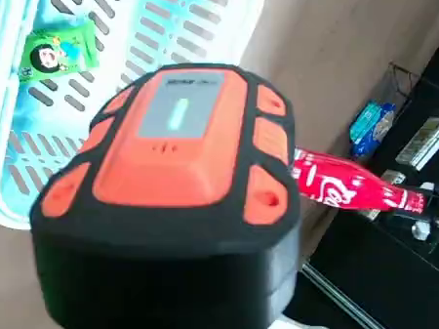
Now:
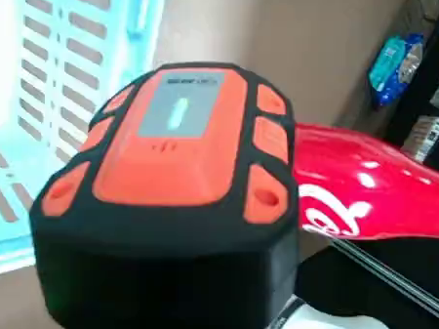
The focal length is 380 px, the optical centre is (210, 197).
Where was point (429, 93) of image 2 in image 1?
[395, 152]
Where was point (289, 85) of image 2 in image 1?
hidden
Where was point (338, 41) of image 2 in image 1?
[328, 101]
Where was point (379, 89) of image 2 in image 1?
[356, 142]
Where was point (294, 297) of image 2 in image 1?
hidden
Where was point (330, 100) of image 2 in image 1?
[316, 145]
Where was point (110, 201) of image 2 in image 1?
on the gripper
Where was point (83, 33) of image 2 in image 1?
hidden
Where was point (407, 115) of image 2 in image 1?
[376, 167]
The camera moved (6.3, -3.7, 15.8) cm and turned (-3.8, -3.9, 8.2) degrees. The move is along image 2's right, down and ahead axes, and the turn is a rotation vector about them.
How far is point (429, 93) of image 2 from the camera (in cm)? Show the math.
Same point in image 1: (395, 152)
Lens distortion: small
Corrected for the turn = (395, 152) rotated by (3.8, 3.9, -8.2) degrees = (420, 95)
Shift in x = 420 − 429 = -9 px, too small to triangulate
Estimated depth ≈ 103.2 cm
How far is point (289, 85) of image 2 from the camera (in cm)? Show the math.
Same point in image 1: hidden, so can't triangulate
Estimated depth ≈ 71.4 cm
